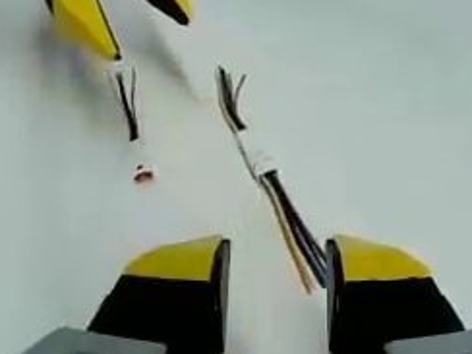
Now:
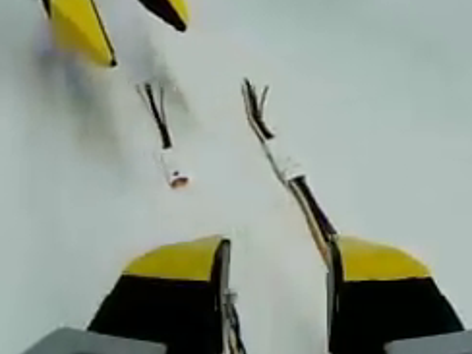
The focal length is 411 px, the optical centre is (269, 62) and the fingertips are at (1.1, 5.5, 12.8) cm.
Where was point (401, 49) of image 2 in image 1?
[392, 37]
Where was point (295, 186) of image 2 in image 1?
[265, 181]
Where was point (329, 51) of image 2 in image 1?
[315, 39]
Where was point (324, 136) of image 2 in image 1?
[310, 127]
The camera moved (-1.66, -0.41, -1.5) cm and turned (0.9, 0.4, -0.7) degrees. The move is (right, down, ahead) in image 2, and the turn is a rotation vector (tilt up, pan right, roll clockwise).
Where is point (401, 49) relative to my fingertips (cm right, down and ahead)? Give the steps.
Same point in image 1: (392, 37)
Lens distortion: too large to triangulate
Depth by eye ≈ 35.3 cm
Right of the camera ≈ 11.8 cm
Down from the camera ≈ -1.2 cm
Offset = (right, down, depth) − fingertips = (11.8, -1.2, 35.3) − (1.1, 5.5, 12.8) = (10.7, -6.7, 22.5) cm
Between the fingers? no
